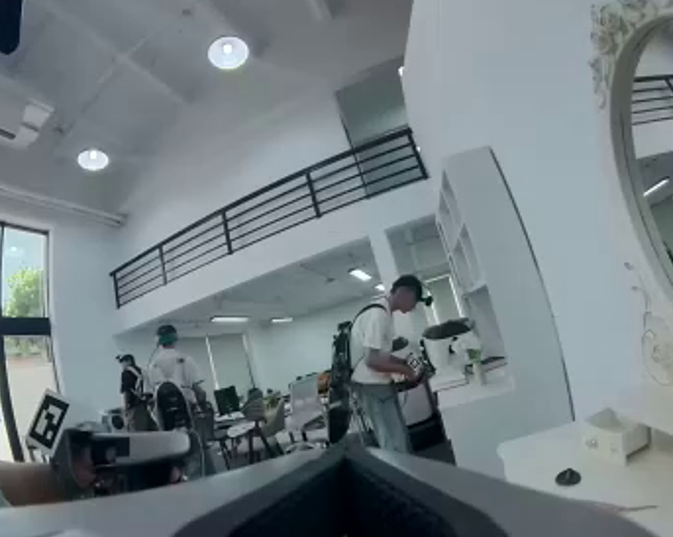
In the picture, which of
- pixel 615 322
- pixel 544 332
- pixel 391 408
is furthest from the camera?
pixel 391 408

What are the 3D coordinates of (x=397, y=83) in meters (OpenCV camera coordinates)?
(0.841, -2.673, 3.903)

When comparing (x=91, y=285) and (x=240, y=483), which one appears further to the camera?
(x=91, y=285)

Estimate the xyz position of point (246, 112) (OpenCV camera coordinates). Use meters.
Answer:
(-1.367, -2.380, 4.226)

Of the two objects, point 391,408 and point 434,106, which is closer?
point 391,408

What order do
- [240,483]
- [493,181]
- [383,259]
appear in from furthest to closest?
[383,259]
[493,181]
[240,483]

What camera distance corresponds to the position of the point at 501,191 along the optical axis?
4.010ft

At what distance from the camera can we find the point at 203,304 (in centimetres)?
424.5

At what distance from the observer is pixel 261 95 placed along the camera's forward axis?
413.7 cm

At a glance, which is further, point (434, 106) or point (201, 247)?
point (201, 247)

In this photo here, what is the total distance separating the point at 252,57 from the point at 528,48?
165.95 inches

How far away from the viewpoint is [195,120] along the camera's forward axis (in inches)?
171.08

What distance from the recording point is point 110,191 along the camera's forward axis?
4772 mm

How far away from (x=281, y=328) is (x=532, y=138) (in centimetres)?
530.1

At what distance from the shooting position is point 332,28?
11.692 feet

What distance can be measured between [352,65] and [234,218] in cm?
271.2

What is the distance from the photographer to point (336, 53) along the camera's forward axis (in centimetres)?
376.2

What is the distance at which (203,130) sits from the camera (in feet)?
14.210

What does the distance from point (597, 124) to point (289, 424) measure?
305.6cm

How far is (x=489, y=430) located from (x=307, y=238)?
9.751 feet

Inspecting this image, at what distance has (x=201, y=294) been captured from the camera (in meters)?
4.047

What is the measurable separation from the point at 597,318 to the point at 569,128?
21.95 inches

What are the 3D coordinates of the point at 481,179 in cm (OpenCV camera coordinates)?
(65.5, -41.8, 125.5)
